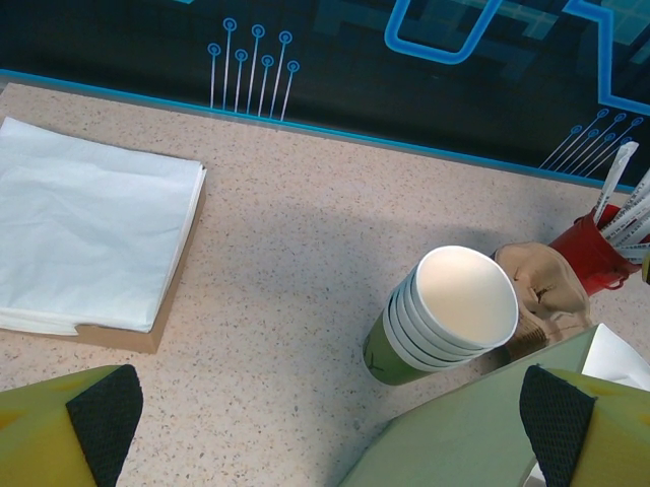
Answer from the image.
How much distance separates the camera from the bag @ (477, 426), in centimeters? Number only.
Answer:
21.9
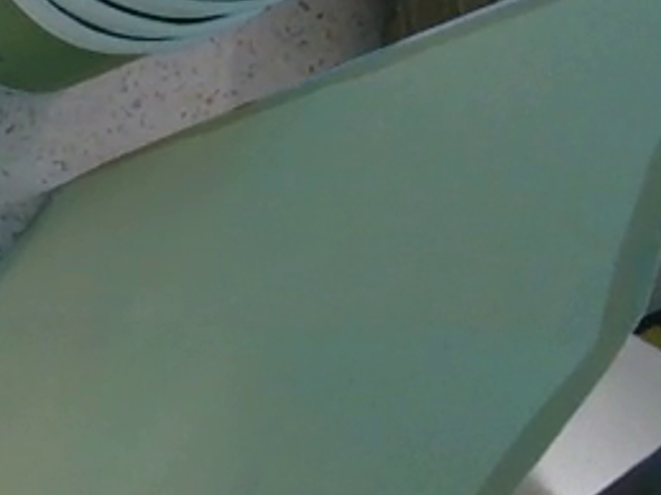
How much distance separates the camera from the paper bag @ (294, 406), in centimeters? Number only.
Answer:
11.6
